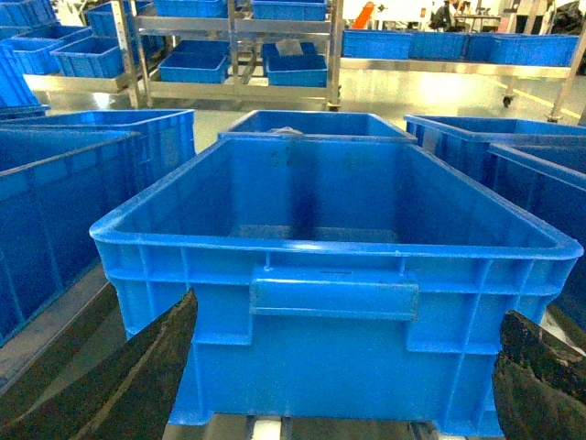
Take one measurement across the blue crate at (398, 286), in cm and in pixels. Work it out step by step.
True size ≈ 29.1 cm
Edge pixels: (106, 275), (557, 293)
Size in the image = sqrt((557 - 106)^2 + (293 - 275)^2) = 451 px
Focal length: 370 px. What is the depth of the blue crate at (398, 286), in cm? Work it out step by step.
Depth = focal length * true size / size in the image = 370 * 29.1 / 451 = 23.9 cm
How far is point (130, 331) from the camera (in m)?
0.260
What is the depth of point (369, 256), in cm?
22.1
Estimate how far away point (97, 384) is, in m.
0.070
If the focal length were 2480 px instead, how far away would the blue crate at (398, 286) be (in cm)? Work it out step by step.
Depth = focal length * true size / size in the image = 2480 * 29.1 / 451 = 160.0 cm
